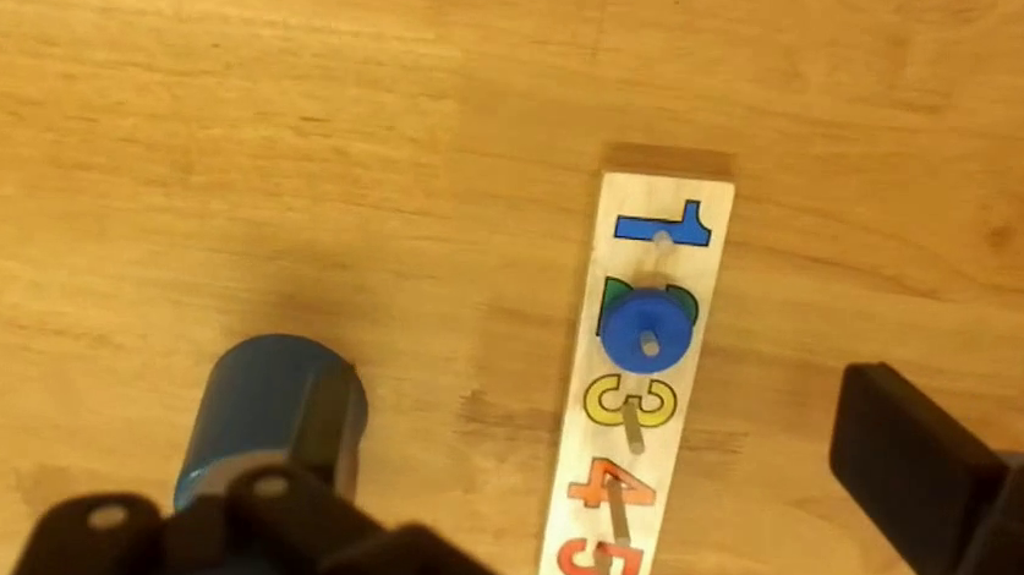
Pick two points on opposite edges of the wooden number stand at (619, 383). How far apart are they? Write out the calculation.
True span: about 5.5 cm
Endpoints: (570, 375), (691, 395)
Span in pixels = sqrt((691 - 570)^2 + (395 - 375)^2) = 123 px
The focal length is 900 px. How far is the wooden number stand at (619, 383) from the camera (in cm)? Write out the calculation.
Distance from the camera = focal length * true span / span in pixels = 900 * 5.5 / 123 = 40.2 cm
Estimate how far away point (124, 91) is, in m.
0.37
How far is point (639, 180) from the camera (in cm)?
36.8
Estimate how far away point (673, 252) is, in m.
0.38
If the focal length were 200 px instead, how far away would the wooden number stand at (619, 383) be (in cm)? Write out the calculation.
Distance from the camera = focal length * true span / span in pixels = 200 * 5.5 / 123 = 8.9 cm
